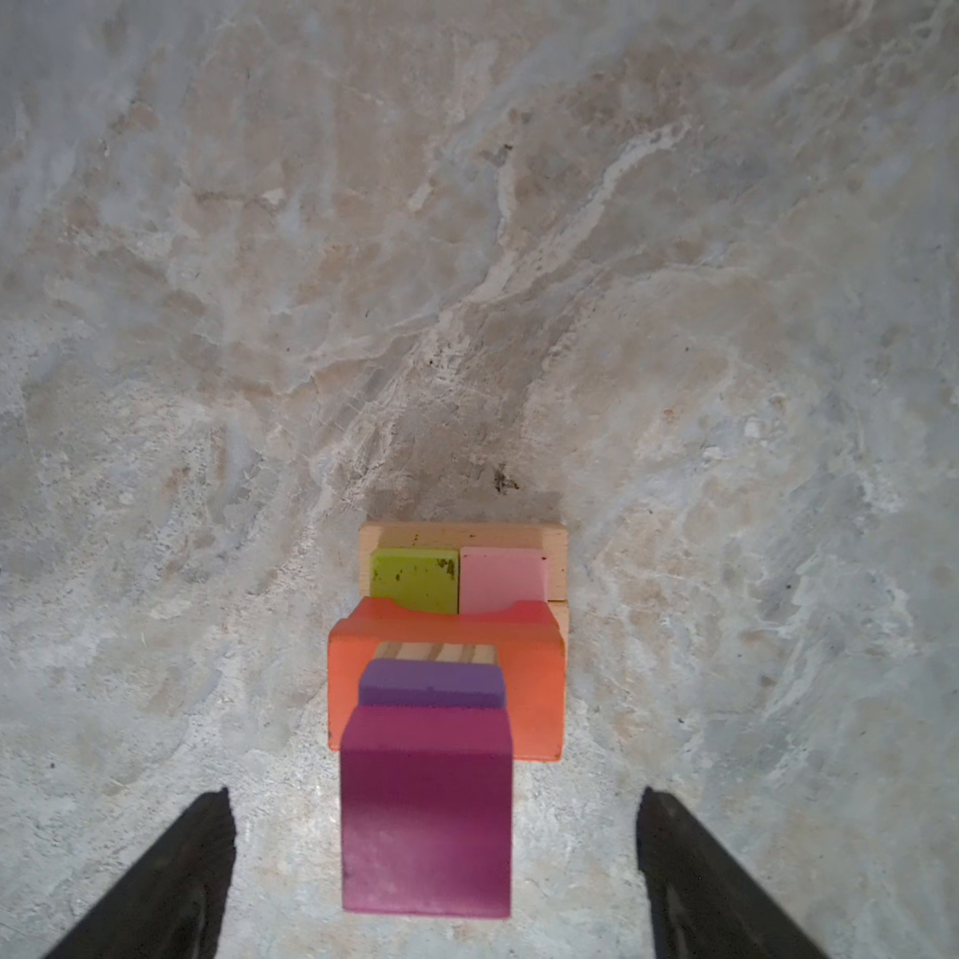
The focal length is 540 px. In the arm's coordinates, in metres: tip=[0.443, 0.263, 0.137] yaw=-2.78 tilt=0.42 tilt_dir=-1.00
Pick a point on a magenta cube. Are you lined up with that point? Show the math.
Magenta cube: at (425, 829)
Where the gripper would land: (429, 812)
Error right in the image ≈ 0.000 m
Error up in the image ≈ -0.004 m
Image right, in the arm's axes = (cos(yaw), sin(yaw)) = (cos(-2.78), sin(-2.78)) = (-0.935, -0.354)
Image up, in the arm's axes = (-sin(yaw), cos(yaw)) = (0.354, -0.935)
Move = error right · image right + error up · image up = 0.000 · (-0.935, -0.354) + (-0.004) · (0.354, -0.935) = (-0.001, 0.004) m
Goal = tip + move = (0.443, 0.263) + (-0.001, 0.004) = (0.442, 0.267) m
Distance to move = √((-0.001)² + 0.004²) = 0.004 m
Lined up (within 0.02 m)? 0.004 < 0.02, so yes
